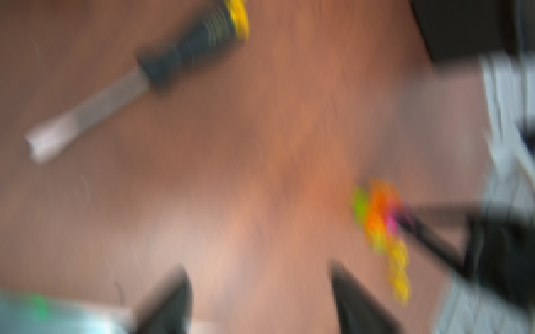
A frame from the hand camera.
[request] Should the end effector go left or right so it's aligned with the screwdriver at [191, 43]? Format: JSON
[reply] {"value": "left"}
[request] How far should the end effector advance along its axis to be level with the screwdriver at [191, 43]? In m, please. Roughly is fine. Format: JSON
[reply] {"value_m": 0.09}
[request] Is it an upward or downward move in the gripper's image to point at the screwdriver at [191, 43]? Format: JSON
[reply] {"value": "up"}
